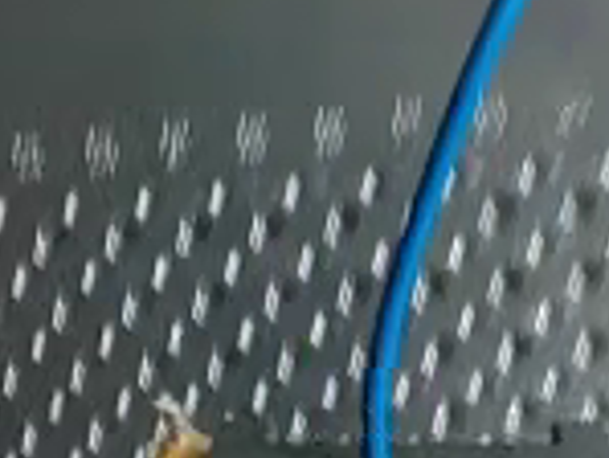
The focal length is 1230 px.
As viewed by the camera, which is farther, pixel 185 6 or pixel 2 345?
pixel 2 345

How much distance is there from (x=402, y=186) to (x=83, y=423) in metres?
0.12

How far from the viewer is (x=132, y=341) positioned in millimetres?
339

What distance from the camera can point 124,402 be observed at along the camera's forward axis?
34.7 cm

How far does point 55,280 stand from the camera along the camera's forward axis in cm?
33.7

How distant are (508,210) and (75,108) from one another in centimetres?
11.1

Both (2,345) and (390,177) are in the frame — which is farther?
(2,345)

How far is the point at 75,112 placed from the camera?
0.32 meters

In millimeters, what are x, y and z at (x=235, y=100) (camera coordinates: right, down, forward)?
(-17, -32, 307)

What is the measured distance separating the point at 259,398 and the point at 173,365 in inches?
0.99

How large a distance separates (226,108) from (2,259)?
0.257 feet

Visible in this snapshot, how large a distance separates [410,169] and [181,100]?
0.06 m

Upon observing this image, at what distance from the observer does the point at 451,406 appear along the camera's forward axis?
0.33 m

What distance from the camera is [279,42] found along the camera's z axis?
0.981 feet

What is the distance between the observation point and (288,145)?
308 mm

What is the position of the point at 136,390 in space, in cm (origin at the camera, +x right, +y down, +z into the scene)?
(-4.7, 4.5, 34.5)

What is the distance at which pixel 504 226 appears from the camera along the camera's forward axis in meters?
0.30

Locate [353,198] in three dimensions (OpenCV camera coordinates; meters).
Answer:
(0.012, -0.008, 0.310)

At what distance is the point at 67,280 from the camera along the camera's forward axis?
0.34m
